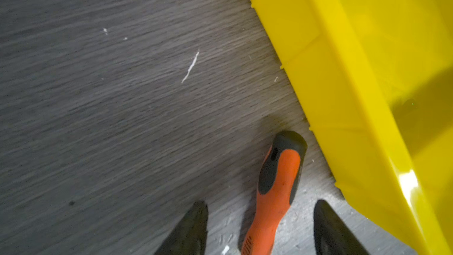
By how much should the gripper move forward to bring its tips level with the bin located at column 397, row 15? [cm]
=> 12.4
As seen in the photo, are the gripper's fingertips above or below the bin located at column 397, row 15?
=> below
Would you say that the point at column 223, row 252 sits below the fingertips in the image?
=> yes
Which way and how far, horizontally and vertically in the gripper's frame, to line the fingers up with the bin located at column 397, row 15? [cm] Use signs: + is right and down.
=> [12.6, -7.3]
